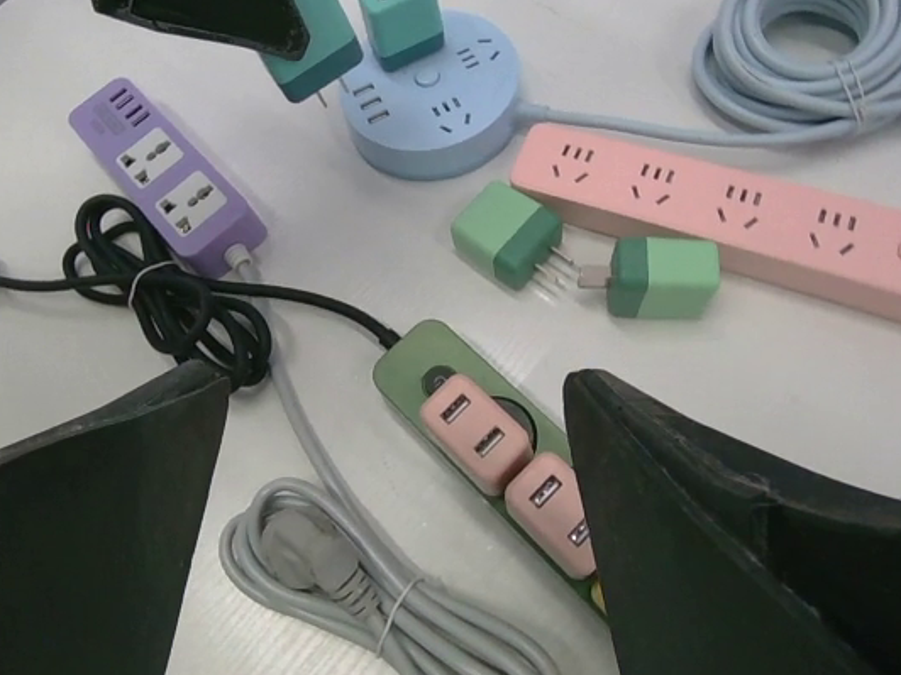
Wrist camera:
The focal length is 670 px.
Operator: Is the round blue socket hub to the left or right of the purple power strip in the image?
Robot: right
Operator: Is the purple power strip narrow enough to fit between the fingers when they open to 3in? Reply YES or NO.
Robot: YES
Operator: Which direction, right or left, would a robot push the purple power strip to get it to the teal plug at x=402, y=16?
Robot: right
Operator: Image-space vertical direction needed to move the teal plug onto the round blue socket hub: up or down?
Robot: down
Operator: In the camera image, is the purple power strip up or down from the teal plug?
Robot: down
